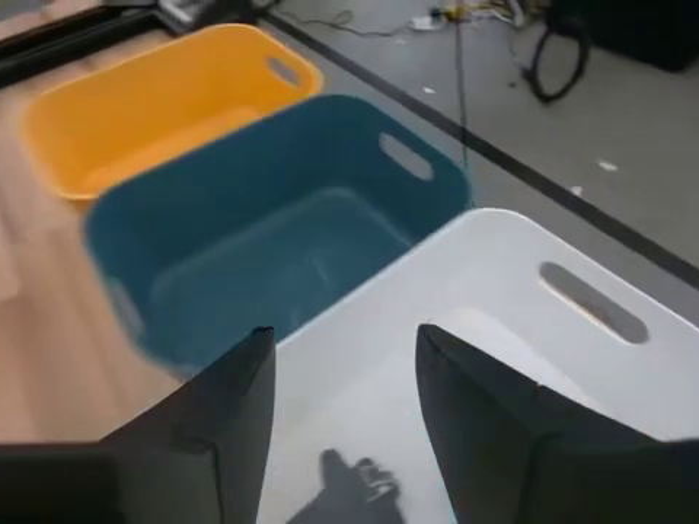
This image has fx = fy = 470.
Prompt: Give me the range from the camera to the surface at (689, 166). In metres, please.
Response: 1.645m

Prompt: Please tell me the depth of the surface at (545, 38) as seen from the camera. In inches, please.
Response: 78.7in

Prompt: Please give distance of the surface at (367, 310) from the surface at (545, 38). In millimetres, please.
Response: 2140mm

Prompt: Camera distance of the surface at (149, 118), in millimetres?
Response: 404mm

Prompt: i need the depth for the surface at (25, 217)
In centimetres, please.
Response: 36.8cm

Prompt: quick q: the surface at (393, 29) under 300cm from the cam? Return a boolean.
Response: true

